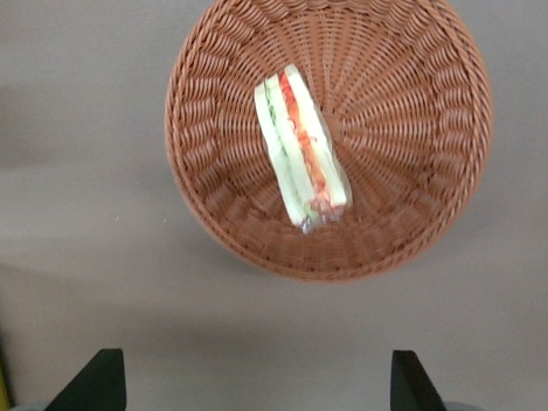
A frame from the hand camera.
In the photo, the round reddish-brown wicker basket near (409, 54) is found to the right of the gripper.
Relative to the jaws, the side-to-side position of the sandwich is 0.7 inches to the right.
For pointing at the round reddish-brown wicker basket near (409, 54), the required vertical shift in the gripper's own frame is up.
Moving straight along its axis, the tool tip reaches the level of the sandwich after 8.7 inches.
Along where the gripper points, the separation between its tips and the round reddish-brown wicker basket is 11.3 inches.
